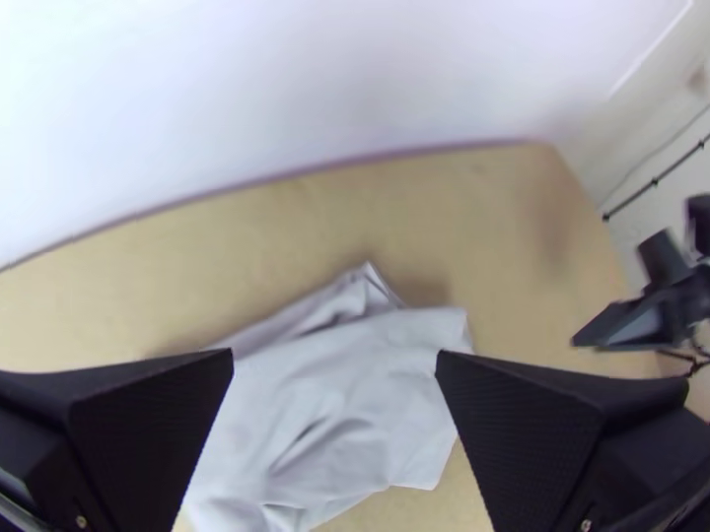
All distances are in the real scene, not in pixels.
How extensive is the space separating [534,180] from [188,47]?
0.58 meters

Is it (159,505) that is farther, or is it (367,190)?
(367,190)

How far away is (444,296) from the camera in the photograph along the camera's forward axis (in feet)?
1.30

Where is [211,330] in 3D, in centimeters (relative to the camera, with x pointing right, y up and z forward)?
(-13.7, -6.2, 30.4)

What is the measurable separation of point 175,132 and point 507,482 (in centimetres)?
33.9

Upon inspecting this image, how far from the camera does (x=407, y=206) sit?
0.43m

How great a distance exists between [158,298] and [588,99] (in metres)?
0.92

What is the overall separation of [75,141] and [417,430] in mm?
417

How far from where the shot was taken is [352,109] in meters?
0.37

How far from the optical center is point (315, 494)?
0.869 ft

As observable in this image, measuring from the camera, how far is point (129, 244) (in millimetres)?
309

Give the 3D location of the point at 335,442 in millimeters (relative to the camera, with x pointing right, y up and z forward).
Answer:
(-16, -168, 292)

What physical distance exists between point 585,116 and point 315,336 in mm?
865

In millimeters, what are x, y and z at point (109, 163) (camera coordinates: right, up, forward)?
(-230, 99, 250)

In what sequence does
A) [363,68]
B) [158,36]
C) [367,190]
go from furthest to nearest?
[367,190] → [363,68] → [158,36]

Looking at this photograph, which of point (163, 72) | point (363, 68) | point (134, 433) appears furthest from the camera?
point (363, 68)

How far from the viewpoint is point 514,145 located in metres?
0.59

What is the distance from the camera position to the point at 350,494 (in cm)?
27.0

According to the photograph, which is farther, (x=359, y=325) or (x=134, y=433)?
(x=359, y=325)

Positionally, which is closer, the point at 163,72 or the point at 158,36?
the point at 158,36

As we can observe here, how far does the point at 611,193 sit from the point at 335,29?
160.6 centimetres

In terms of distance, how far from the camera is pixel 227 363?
0.318 feet

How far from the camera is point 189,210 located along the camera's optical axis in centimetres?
34.5
